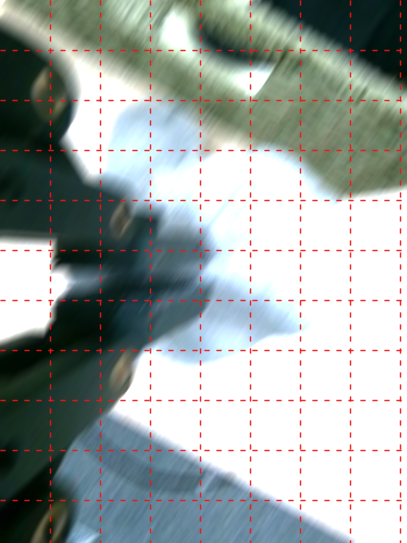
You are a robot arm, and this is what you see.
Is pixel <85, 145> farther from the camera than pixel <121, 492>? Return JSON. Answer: {"value": false}
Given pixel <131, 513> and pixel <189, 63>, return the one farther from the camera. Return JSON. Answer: {"value": "pixel <131, 513>"}
